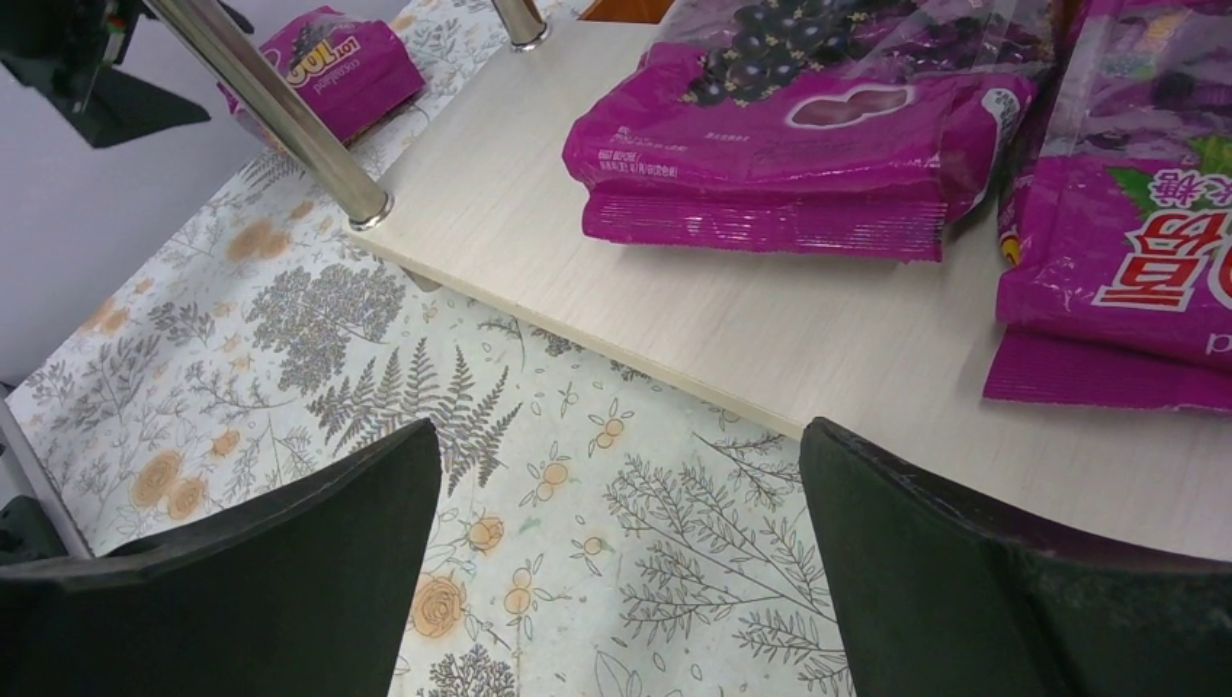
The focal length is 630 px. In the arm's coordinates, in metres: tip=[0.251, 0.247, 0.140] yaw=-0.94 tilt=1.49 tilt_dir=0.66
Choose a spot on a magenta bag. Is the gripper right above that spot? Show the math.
Magenta bag: pixel (802, 131)
Where the gripper would land: (739, 579)
Gap right in the image: about 0.059 m
Gap up in the image: about 0.106 m
Image right, in the arm's axes = (cos(yaw), sin(yaw)) = (cos(-0.94), sin(-0.94)) = (0.590, -0.808)
Image up, in the arm's axes = (-sin(yaw), cos(yaw)) = (0.808, 0.590)
Move = gap right * image right + gap up * image up = 0.059 * (0.590, -0.808) + 0.106 * (0.808, 0.590) = (0.120, 0.015) m
New position = tip + move = (0.251, 0.247) + (0.120, 0.015) = (0.371, 0.262) m
Distance to move = sqrt(0.120^2 + 0.015^2) = 0.121 m
Lined up (within 0.02 m)? 0.121 >= 0.02, so no
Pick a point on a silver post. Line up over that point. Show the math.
Silver post: pixel (323, 148)
Where the gripper would land: (739, 579)
Gap right in the image: about -0.172 m
Gap up in the image: about 0.206 m
Image right, in the arm's axes = (cos(yaw), sin(yaw)) = (cos(-0.94), sin(-0.94)) = (0.590, -0.808)
Image up, in the arm's axes = (-sin(yaw), cos(yaw)) = (0.808, 0.590)
Move = gap right * image right + gap up * image up = -0.172 * (0.590, -0.808) + 0.206 * (0.808, 0.590) = (0.065, 0.261) m
New position = tip + move = (0.251, 0.247) + (0.065, 0.261) = (0.316, 0.508) m
Distance to move = sqrt(0.065^2 + 0.261^2) = 0.269 m
Already lined up (within 0.02 m)? 0.269 >= 0.02, so no
